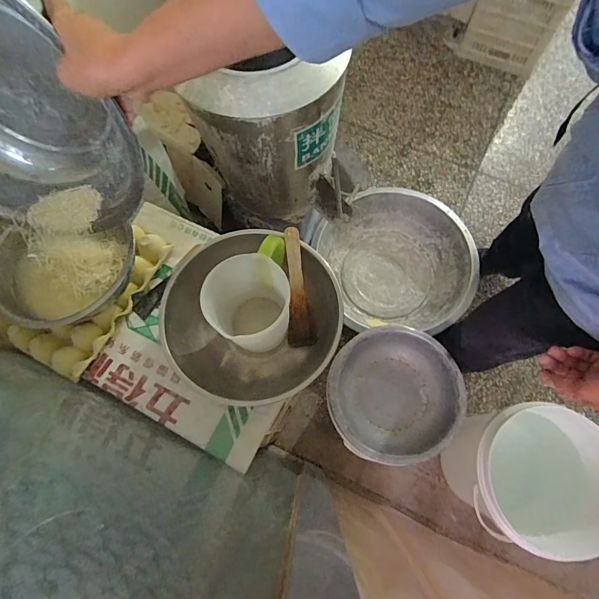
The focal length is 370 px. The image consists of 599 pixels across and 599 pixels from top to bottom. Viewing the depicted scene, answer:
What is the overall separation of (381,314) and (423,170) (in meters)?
0.623

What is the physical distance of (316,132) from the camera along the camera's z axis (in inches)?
29.75

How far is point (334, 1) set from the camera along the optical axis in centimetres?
27.3

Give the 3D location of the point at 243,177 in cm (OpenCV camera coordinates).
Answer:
(-12.7, -27.8, 85.7)

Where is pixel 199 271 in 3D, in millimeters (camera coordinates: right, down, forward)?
(-170, -47, 646)

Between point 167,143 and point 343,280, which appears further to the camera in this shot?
point 343,280

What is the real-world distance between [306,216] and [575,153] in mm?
753

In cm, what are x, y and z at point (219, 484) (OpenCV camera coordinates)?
(-11.8, 27.6, 55.2)

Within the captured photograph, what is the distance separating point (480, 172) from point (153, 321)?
132.2 cm

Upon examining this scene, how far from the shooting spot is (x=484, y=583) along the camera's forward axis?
791 mm

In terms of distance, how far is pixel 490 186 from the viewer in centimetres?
140.3

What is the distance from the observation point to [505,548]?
998 mm

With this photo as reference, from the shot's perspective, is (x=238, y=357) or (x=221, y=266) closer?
(x=221, y=266)

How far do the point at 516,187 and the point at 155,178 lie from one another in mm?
1272

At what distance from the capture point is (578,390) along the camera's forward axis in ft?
1.531

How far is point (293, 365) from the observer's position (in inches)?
25.32

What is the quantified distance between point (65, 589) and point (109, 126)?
1.795ft

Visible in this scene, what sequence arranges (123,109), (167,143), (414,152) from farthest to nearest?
1. (414,152)
2. (167,143)
3. (123,109)

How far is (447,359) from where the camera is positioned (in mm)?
838

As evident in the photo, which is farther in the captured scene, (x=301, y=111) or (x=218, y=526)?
(x=301, y=111)

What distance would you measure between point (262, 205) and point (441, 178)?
0.824 metres

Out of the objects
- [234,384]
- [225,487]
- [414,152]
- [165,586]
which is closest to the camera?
[165,586]

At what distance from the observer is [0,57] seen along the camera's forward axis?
1.599 ft
